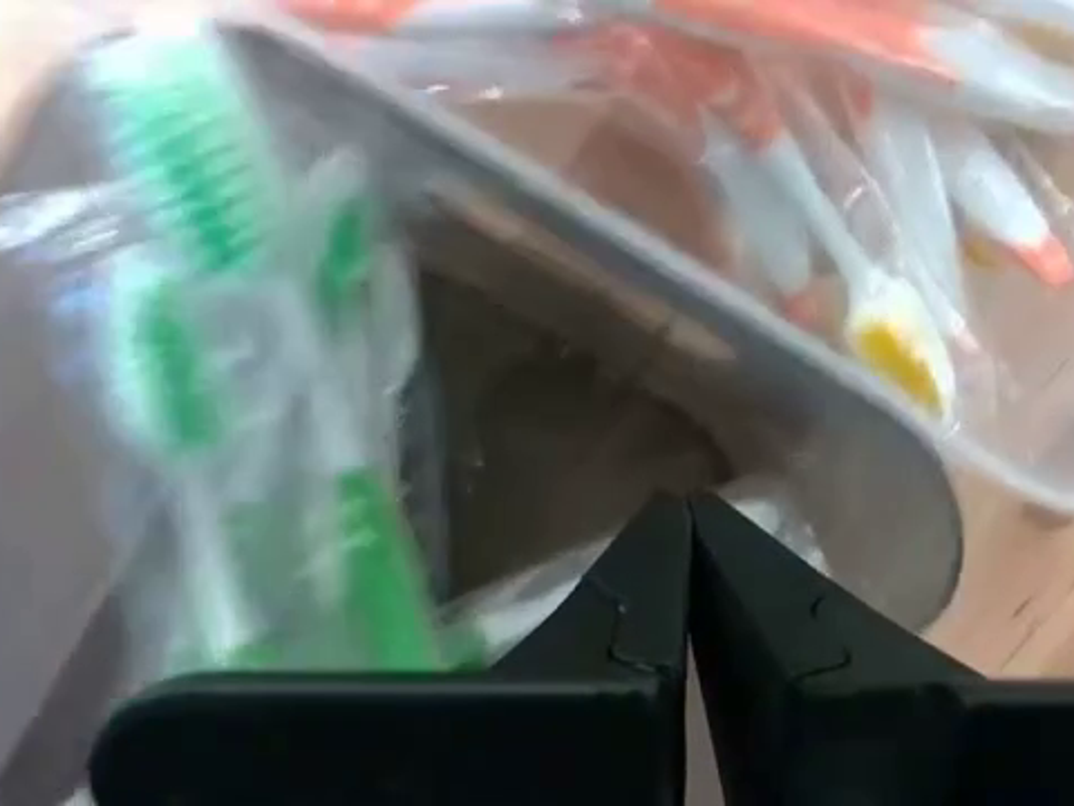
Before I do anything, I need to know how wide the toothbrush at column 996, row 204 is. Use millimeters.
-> 18 mm.
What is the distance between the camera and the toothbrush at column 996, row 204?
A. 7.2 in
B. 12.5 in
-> A
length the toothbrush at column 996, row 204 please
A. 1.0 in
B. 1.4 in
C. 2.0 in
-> C
